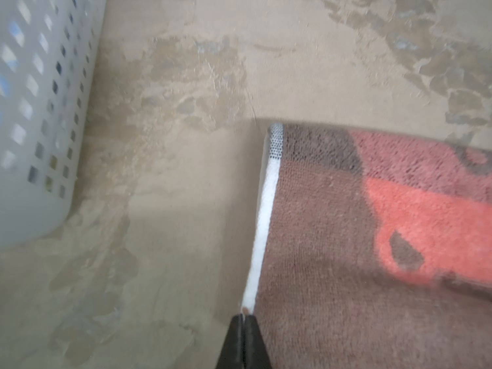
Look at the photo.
> How far is the white basket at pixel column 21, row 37 from the end of the gripper fingers?
A) 0.131 metres
B) 0.277 metres
A
